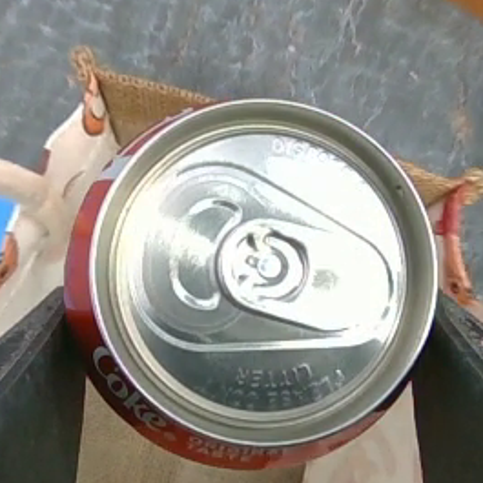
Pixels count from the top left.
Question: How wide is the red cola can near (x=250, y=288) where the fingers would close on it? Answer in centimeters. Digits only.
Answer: 6.0

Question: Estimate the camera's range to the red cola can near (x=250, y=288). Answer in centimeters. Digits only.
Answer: 11.2

